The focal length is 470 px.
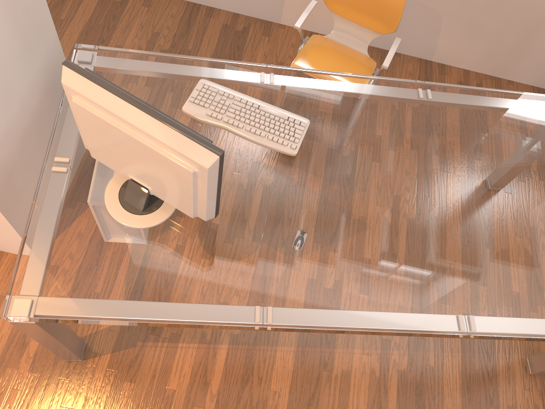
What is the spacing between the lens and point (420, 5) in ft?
9.37

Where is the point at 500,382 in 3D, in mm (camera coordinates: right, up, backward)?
(1085, -847, -2252)

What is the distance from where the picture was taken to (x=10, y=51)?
1604 mm

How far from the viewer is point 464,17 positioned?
2.88 m

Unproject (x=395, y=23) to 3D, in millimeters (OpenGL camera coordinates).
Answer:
(615, 909, -2367)

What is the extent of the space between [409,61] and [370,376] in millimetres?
2069

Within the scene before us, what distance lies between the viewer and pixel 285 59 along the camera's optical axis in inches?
119

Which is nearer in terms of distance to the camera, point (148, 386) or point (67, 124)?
point (67, 124)

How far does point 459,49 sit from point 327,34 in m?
0.87

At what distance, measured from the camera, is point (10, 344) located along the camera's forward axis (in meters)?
2.02

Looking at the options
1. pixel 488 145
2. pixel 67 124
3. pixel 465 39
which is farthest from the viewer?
pixel 465 39

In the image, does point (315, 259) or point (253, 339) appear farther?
point (253, 339)

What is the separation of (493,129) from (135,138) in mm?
1473

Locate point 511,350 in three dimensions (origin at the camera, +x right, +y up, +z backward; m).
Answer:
(1.18, -0.72, -2.33)

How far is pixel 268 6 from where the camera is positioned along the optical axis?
306 cm

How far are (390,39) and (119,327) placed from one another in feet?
7.92

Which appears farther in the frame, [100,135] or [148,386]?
[148,386]

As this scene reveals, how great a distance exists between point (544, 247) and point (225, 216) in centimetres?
118

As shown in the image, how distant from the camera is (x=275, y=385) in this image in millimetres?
2101

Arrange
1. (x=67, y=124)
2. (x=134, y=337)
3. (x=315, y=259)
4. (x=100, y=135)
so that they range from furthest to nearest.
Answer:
(x=134, y=337)
(x=67, y=124)
(x=315, y=259)
(x=100, y=135)

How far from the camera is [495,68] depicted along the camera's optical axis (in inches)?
125

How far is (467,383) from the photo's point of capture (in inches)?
87.6

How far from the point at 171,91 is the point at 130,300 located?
0.83 m
